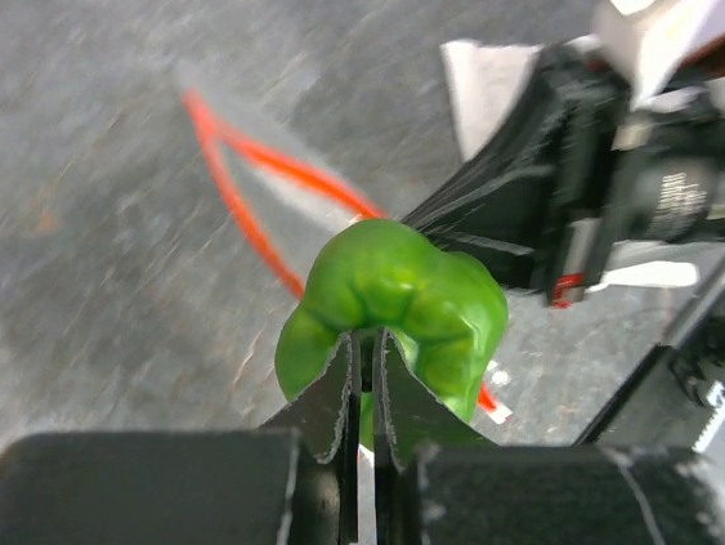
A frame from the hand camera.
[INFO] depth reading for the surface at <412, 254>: 15.5 cm
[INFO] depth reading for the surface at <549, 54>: 21.0 cm
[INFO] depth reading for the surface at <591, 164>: 19.9 cm
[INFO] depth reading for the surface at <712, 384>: 63.1 cm
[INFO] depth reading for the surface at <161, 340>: 37.5 cm
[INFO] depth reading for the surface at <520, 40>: 60.1 cm
